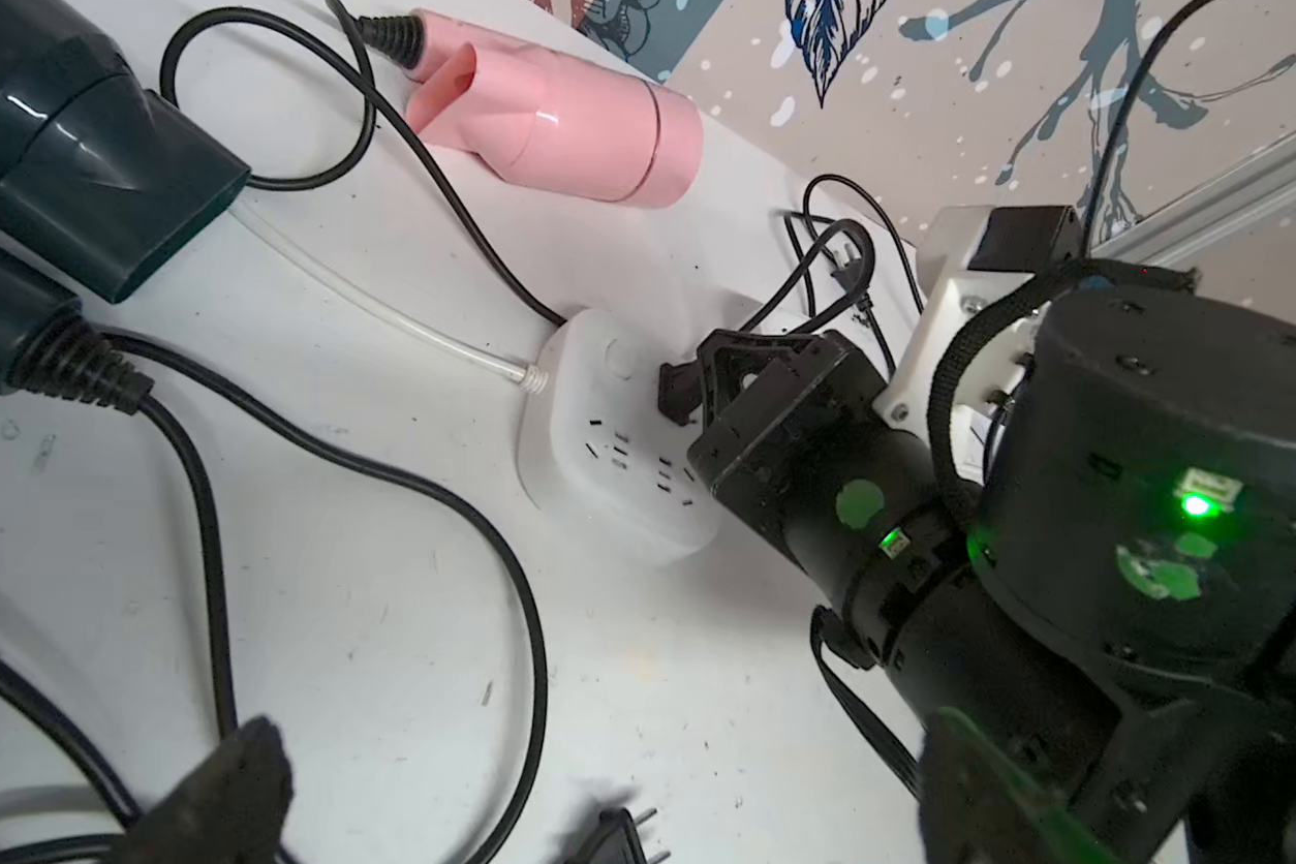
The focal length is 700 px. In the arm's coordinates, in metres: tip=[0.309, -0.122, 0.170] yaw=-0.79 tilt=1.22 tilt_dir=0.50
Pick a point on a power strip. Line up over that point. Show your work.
Power strip: at (597, 446)
Spot straight below the gripper: (262, 838)
Offset right in the image ≈ 0.089 m
Offset up in the image ≈ 0.133 m
Image right, in the arm's axes = (cos(yaw), sin(yaw)) = (cos(-0.79), sin(-0.79)) = (0.704, -0.710)
Image up, in the arm's axes = (-sin(yaw), cos(yaw)) = (0.710, 0.704)
Move = offset right · image right + offset up · image up = 0.089 · (0.704, -0.710) + 0.133 · (0.710, 0.704) = (0.157, 0.030) m
New position = tip + move = (0.309, -0.122) + (0.157, 0.030) = (0.466, -0.092) m
Length of the move = √(0.157² + 0.030²) = 0.160 m
Lined up before the move (within 0.02 m)? 0.160 ≥ 0.02, so no
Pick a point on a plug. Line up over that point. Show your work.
Plug: at (672, 392)
Spot straight below the gripper: (262, 838)
Offset right in the image ≈ 0.126 m
Offset up in the image ≈ 0.168 m
Image right, in the arm's axes = (cos(yaw), sin(yaw)) = (cos(-0.79), sin(-0.79)) = (0.704, -0.710)
Image up, in the arm's axes = (-sin(yaw), cos(yaw)) = (0.710, 0.704)
Move = offset right · image right + offset up · image up = 0.126 · (0.704, -0.710) + 0.168 · (0.710, 0.704) = (0.208, 0.029) m
New position = tip + move = (0.309, -0.122) + (0.208, 0.029) = (0.517, -0.093) m
Length of the move = √(0.208² + 0.029²) = 0.210 m
Lined up before the move (within 0.02 m)? 0.210 ≥ 0.02, so no
